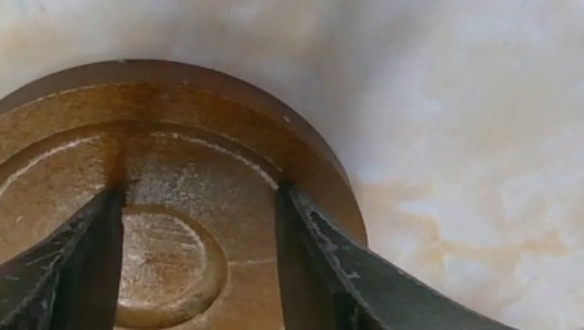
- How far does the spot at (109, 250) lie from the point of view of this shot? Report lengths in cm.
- Roughly 12.1 centimetres
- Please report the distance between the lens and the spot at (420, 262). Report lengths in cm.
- Roughly 18.0 centimetres
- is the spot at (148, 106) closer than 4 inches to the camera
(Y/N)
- N
